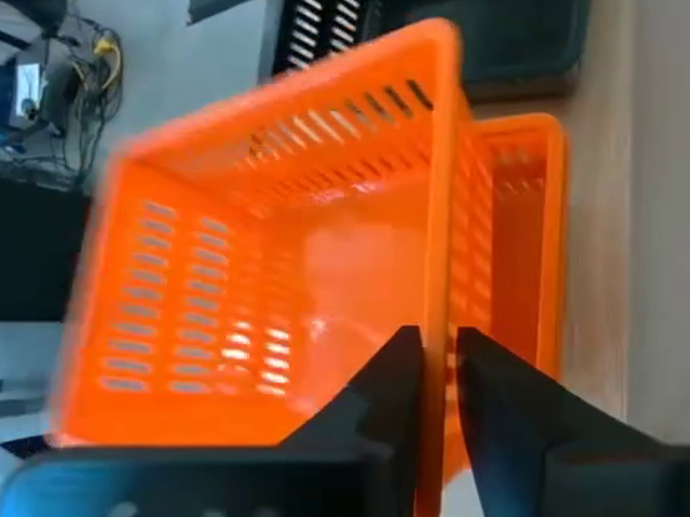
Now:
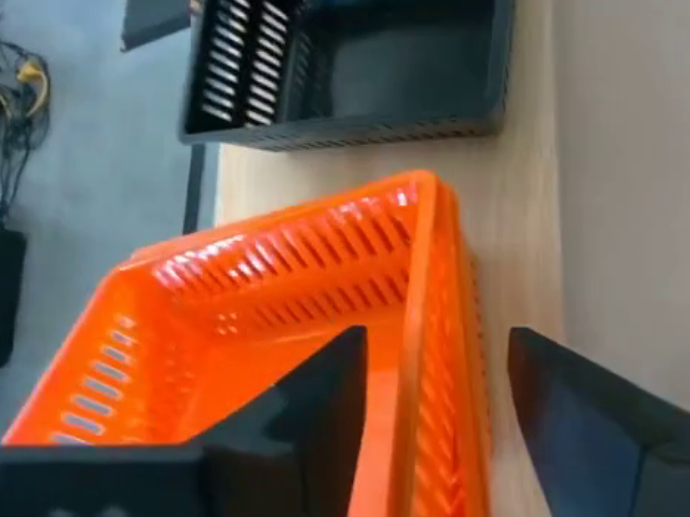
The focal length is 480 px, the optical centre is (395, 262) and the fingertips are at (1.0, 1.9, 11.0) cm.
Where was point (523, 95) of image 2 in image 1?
[598, 63]
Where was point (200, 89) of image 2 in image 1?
[286, 40]
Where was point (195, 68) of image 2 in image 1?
[281, 22]
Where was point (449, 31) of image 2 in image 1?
out of view
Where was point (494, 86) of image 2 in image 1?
[573, 46]
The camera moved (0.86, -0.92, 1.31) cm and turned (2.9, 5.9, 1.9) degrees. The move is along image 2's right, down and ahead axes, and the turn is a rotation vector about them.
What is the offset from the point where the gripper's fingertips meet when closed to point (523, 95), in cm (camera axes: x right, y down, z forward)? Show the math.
In image 1: (598, 63)
Lens distortion: small, but there's too little parallax to triangulate reliably
Depth by eye ≈ 20.7 cm
Right of the camera = (x − centre x) × depth ÷ focal length = (523 − 395) × 20.7 ÷ 480 = 5.5 cm
Down from the camera = (y − centre y) × depth ÷ focal length = (95 − 262) × 20.7 ÷ 480 = -7.2 cm
From the fingertips = (right, down, depth) − fingertips = (5.5, -7.2, 20.7) − (1.0, 1.9, 11.0) = (4.5, -9.1, 9.7) cm
Between the fingers? no
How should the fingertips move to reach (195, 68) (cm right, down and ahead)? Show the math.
In image 1: (281, 22)
Lens distortion: small
Corrected for the turn = (281, 22) rotated by (-2.9, -5.9, -1.9) degrees = (223, 50)
Parallax in x = 223 − 195 = 28 px
Pixels from centre = 223 − 395 = -172 px
Depth = (focal length × move right − pixels from centre × move ahead) ÷ parallax = (480 × 0.86 − (-172) × 1.31) ÷ 28 = (412.8 − (-225.32)) ÷ 28 = 638.12 ÷ 28 = 22.8 cm
Right of the camera = (x − centre x) × depth ÷ focal length = (195 − 395) × 22.8 ÷ 480 = -9.5 cm
Down from the camera = (y − centre y) × depth ÷ focal length = (68 − 262) × 22.8 ÷ 480 = -9.2 cm
From the fingertips = (right, down, depth) − fingertips = (-9.5, -9.2, 22.8) − (1.0, 1.9, 11.0) = (-10.5, -11.1, 11.8) cm
Between the fingers? no
